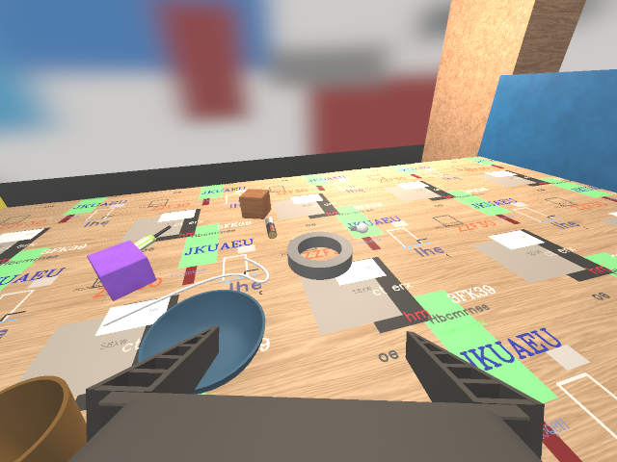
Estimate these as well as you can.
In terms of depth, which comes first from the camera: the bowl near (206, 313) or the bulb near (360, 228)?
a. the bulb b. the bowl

b

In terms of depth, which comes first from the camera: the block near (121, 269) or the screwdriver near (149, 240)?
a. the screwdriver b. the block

b

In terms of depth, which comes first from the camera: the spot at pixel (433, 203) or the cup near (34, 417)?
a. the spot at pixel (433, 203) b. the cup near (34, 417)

b

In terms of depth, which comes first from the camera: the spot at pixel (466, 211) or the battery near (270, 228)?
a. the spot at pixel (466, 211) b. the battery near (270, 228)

b

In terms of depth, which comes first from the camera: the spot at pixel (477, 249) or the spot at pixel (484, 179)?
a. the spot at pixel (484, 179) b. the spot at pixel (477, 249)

b

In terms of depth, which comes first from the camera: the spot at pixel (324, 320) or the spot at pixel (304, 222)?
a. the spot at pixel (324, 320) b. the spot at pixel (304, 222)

a

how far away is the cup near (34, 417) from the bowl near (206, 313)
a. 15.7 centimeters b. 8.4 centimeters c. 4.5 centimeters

a

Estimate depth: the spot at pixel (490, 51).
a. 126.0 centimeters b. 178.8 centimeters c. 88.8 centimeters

a

